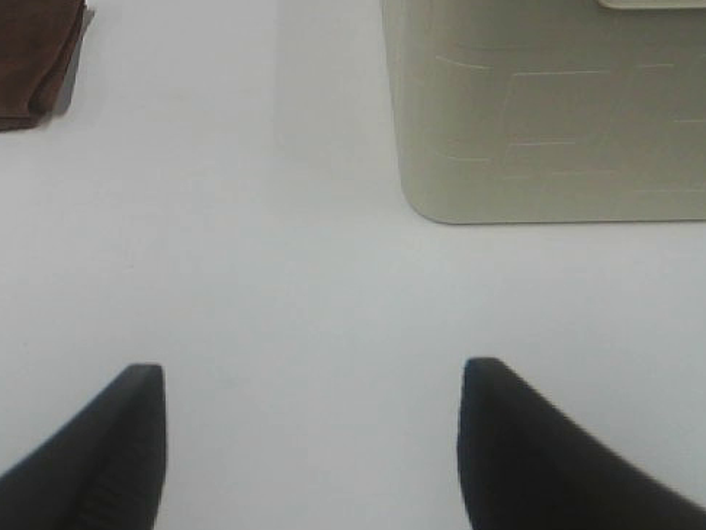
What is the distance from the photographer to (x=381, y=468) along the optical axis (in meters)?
0.373

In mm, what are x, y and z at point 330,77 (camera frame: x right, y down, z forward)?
(-17, -145, 555)

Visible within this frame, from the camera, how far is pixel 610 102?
37.6 centimetres

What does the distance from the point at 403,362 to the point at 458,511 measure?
3.26 inches

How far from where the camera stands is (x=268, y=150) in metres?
0.506

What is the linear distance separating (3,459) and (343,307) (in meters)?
0.197

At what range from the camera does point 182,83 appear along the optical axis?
0.547 meters

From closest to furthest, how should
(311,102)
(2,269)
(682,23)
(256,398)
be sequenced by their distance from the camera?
(682,23), (256,398), (2,269), (311,102)

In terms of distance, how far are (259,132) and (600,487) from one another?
0.460 metres

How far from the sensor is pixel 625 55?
35.0 cm

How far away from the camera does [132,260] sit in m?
0.445

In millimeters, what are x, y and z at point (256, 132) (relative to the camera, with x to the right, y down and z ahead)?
(-70, -95, 517)

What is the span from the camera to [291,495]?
0.363 meters

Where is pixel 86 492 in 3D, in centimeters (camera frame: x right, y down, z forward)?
(-2.9, 2.5, 8.0)

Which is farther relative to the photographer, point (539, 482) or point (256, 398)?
point (256, 398)

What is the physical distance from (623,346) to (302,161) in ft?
0.763

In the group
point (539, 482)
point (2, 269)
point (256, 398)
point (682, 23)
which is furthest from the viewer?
point (2, 269)

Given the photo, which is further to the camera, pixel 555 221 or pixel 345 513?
pixel 555 221

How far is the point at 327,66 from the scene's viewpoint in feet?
1.850

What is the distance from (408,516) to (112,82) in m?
0.384

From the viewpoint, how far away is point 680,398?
1.323ft

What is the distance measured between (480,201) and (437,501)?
0.176m
